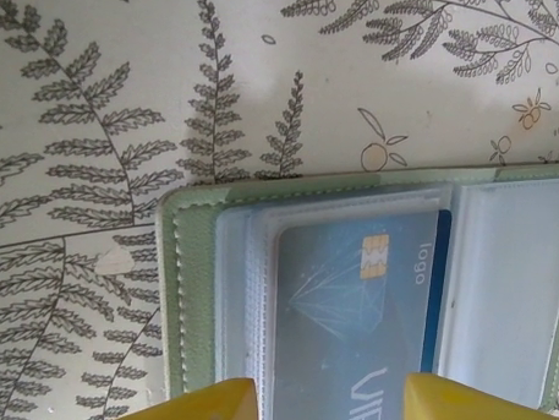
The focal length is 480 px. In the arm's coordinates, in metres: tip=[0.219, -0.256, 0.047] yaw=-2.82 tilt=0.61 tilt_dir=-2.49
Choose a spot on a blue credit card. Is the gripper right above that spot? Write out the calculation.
Blue credit card: at (355, 278)
Going straight down, the gripper lands at: (280, 353)
Error right in the image ≈ 0.021 m
Error up in the image ≈ 0.014 m
Image right, in the arm's axes = (cos(yaw), sin(yaw)) = (cos(-2.82), sin(-2.82)) = (-0.949, -0.316)
Image up, in the arm's axes = (-sin(yaw), cos(yaw)) = (0.316, -0.949)
Move = error right × image right + error up × image up = 0.021 × (-0.949, -0.316) + 0.014 × (0.316, -0.949) = (-0.016, -0.020) m
Goal = tip + move = (0.219, -0.256) + (-0.016, -0.020) = (0.203, -0.276) m
Length of the move = √((-0.016)² + (-0.020)²) = 0.026 m
Lined up (within 0.02 m)? 0.026 ≥ 0.02, so no
